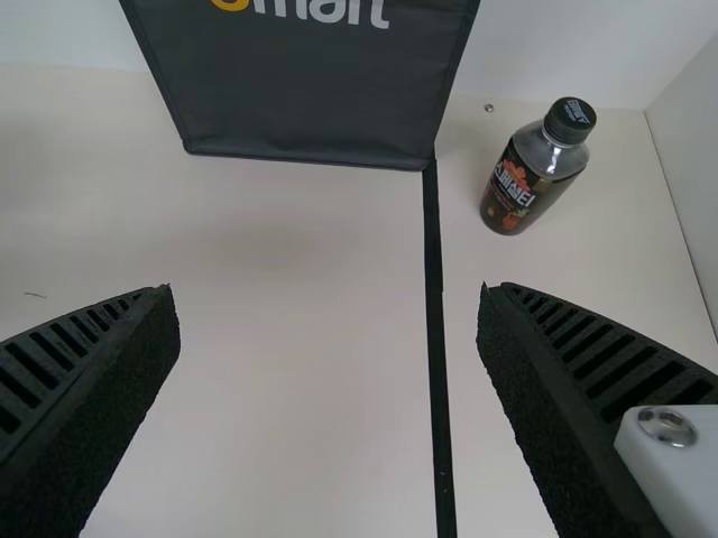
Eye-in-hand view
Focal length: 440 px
**Which side should I shove the bottle at [544, 156] from, right or left, so it slides out of the frame across the closer side edge?**
left

**If this shot were printed on clear film and looked at from the back, would the black strip at [432, 229] appear on the left or right of the bottle at [544, 156]?**
right

